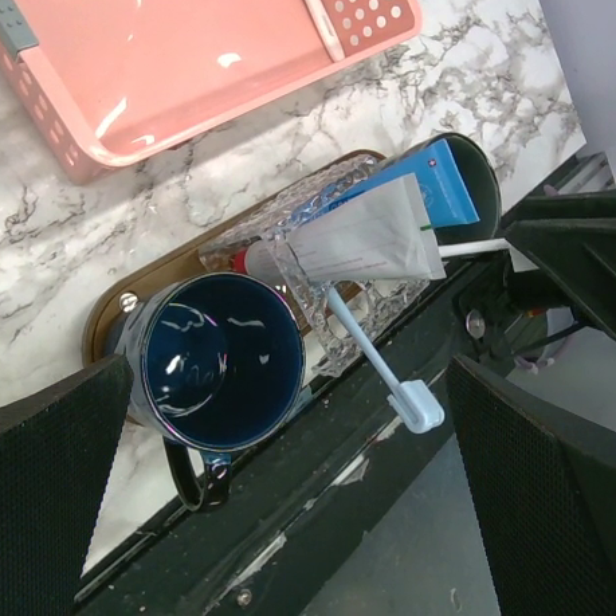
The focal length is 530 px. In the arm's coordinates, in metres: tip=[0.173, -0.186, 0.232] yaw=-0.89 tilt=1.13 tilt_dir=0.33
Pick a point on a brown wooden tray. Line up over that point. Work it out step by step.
Brown wooden tray: pixel (180, 263)
Going straight down, the gripper lands at: (91, 370)
Error right in the image ≈ 0.044 m
Error up in the image ≈ 0.067 m
Image right, in the arm's axes = (cos(yaw), sin(yaw)) = (cos(-0.89), sin(-0.89)) = (0.629, -0.777)
Image up, in the arm's axes = (-sin(yaw), cos(yaw)) = (0.777, 0.629)
Move = error right × image right + error up × image up = 0.044 × (0.629, -0.777) + 0.067 × (0.777, 0.629) = (0.080, 0.008) m
Target = tip + move = (0.173, -0.186) + (0.080, 0.008) = (0.253, -0.178) m
Length of the move = √(0.080² + 0.008²) = 0.080 m
Lined up to begin with (within 0.02 m)? 0.080 ≥ 0.02, so no
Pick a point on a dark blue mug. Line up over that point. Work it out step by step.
Dark blue mug: pixel (214, 348)
Going straight down, the gripper lands at: (91, 370)
Error right in the image ≈ 0.063 m
Error up in the image ≈ 0.014 m
Image right, in the arm's axes = (cos(yaw), sin(yaw)) = (cos(-0.89), sin(-0.89)) = (0.629, -0.777)
Image up, in the arm's axes = (-sin(yaw), cos(yaw)) = (0.777, 0.629)
Move = error right × image right + error up × image up = 0.063 × (0.629, -0.777) + 0.014 × (0.777, 0.629) = (0.051, -0.040) m
Target = tip + move = (0.173, -0.186) + (0.051, -0.040) = (0.224, -0.226) m
Length of the move = √(0.051² + (-0.040)²) = 0.065 m
Lined up to begin with (within 0.02 m)? 0.065 ≥ 0.02, so no
